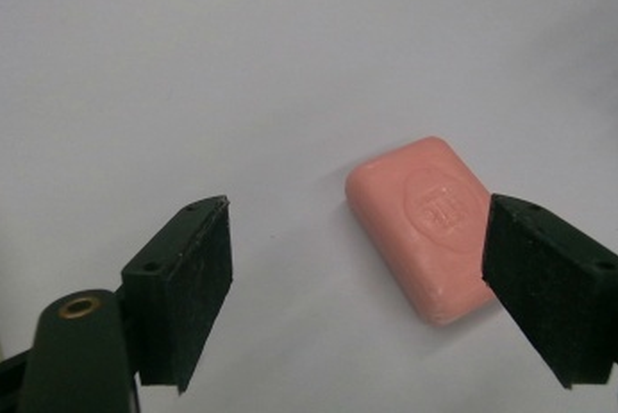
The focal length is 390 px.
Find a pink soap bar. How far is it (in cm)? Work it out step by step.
Pixel: (417, 193)
Edge pixels: (390, 153), (484, 303)
Apparent span = √((484 - 390)² + (303 - 153)²) = 177 px
Physical span ≈ 7.5 cm
Distance = focal length · physical span / apparent span = 390 · 7.5 / 177 = 16.5 cm
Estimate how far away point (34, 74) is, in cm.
23.7
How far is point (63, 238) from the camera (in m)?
0.183
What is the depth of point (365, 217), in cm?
17.3
